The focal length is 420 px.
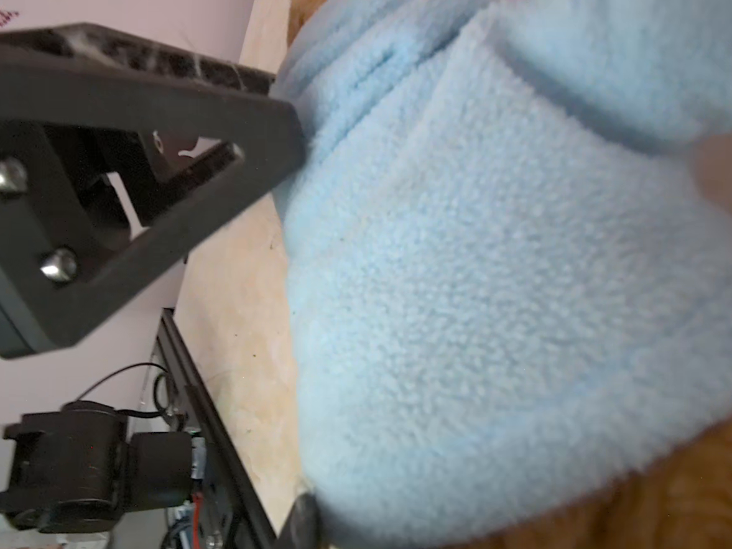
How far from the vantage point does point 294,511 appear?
8.4 centimetres

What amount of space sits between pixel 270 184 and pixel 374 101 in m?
0.033

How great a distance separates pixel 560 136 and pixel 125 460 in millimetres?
394

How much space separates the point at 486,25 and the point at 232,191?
0.220 feet

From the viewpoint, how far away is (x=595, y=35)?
2.63 inches

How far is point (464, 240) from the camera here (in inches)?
2.72

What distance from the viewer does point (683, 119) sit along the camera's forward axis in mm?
66

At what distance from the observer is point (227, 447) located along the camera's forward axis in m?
0.370

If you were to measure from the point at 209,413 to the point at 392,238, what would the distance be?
403 mm

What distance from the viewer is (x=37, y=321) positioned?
97mm

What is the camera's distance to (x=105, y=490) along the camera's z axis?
0.309 metres

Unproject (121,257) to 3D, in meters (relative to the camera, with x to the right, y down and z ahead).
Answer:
(-0.063, -0.004, 0.105)

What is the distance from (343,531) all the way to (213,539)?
31.3 centimetres

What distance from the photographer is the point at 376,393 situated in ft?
0.246

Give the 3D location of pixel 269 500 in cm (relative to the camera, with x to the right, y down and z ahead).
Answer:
(-7.1, 15.4, 30.3)

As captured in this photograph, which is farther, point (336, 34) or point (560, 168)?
point (336, 34)

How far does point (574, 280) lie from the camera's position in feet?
0.203

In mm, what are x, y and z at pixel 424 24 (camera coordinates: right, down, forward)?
(12, -50, 91)

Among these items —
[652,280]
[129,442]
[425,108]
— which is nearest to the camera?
[652,280]

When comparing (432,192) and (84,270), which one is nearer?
(432,192)

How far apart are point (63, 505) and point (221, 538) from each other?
4.60 inches

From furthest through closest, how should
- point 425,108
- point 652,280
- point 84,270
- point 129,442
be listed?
point 129,442 > point 84,270 > point 425,108 > point 652,280

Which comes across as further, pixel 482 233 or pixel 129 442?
pixel 129 442
